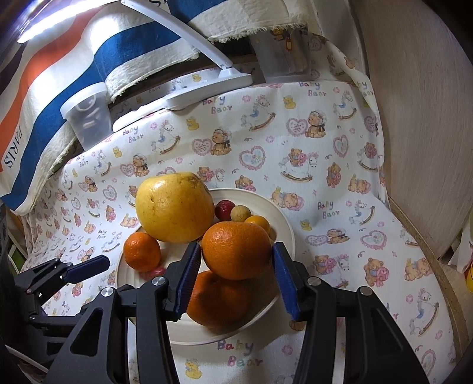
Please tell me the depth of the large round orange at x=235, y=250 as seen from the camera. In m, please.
0.108

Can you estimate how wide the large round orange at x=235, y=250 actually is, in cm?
4.5

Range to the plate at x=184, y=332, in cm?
11.4

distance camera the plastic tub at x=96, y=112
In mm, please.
220

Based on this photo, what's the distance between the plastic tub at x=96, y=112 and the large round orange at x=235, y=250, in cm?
32.7

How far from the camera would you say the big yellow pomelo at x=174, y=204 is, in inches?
6.5

